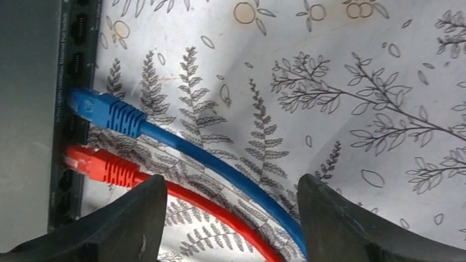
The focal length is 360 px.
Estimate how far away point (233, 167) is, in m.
0.160
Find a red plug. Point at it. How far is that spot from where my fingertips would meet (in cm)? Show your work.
Where the fingertips would meet: pixel (231, 181), depth ~ 14.9 cm
Red plug: pixel (106, 168), depth ~ 16.4 cm
Forward = object depth - fingertip depth = 16.4 - 14.9 = 1.5 cm
Right of the fingertips ~ -5.8 cm
Down from the fingertips ~ -0.4 cm
Distance = sqrt(forward**2 + right**2 + down**2) = sqrt(1.5**2 + (-5.8)**2 + (-0.4)**2) = 6.0 cm
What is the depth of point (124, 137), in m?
0.172
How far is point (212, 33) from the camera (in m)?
0.143
